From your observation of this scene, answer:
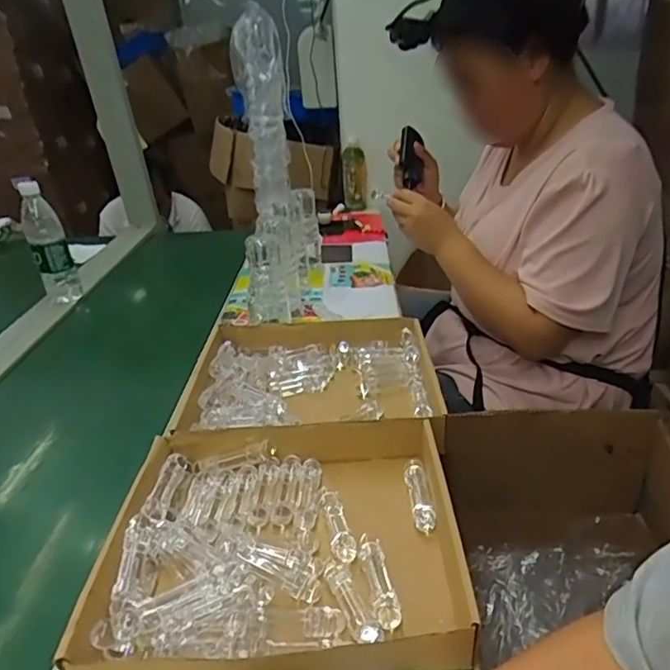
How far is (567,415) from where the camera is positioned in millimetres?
839

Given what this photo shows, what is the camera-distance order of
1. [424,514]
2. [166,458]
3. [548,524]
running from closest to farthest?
1. [424,514]
2. [166,458]
3. [548,524]

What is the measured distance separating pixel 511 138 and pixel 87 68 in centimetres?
116.4

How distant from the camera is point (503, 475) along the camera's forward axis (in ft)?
3.021

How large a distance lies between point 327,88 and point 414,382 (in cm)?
170.1

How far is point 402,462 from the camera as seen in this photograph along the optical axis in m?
0.628

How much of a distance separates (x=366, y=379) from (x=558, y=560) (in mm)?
432

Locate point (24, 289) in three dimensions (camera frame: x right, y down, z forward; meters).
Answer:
(-0.866, -0.121, 1.627)

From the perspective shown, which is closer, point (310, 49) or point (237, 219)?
point (310, 49)

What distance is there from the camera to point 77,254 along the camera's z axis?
58.69 inches

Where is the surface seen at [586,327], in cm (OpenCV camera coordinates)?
(37.3, -1.0, 78.1)

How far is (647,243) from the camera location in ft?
2.606

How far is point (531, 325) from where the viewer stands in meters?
0.809

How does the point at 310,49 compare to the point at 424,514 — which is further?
the point at 310,49

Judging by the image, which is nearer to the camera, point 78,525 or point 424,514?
point 424,514

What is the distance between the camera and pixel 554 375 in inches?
35.36

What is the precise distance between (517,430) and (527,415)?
3.3 centimetres

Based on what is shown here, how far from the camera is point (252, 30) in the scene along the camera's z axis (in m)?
1.161

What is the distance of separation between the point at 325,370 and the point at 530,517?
1.589 ft

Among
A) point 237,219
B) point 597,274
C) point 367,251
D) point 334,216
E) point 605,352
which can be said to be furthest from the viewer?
point 237,219

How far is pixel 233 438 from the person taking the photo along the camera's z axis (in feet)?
2.055

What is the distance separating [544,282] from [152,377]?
0.891m

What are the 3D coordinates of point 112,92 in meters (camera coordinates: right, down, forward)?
(-0.583, -0.638, 1.564)
